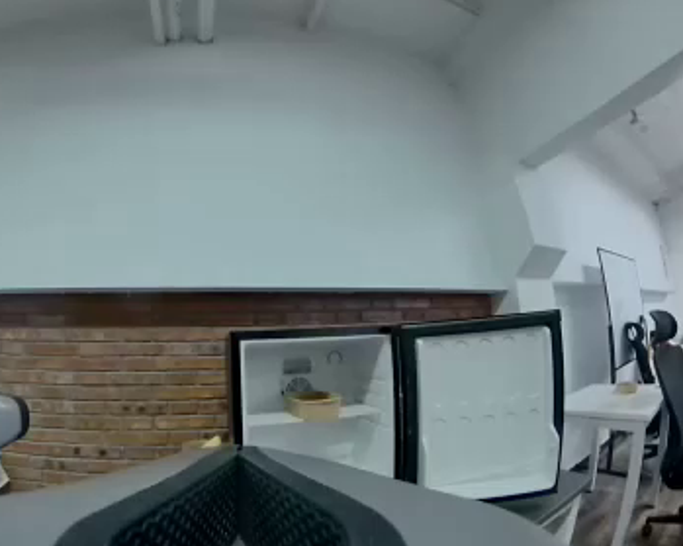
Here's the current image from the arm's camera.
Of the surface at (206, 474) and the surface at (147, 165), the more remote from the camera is the surface at (147, 165).
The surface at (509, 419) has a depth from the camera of 666 millimetres.
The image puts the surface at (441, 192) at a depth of 1647 millimetres.
